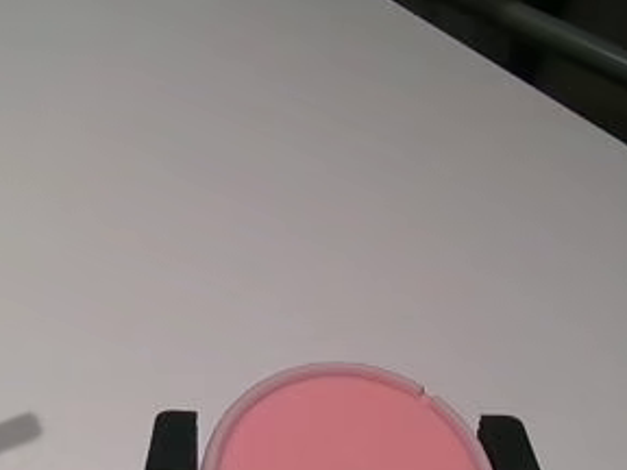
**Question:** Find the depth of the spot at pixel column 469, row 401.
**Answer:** about 27.1cm

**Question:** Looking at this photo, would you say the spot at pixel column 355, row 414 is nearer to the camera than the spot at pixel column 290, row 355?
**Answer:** yes

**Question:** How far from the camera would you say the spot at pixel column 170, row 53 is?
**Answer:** about 38.9cm

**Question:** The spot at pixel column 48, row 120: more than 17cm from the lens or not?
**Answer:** yes

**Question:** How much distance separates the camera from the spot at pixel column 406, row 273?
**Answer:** about 30.8cm

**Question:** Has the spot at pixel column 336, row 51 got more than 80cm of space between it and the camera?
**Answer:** no

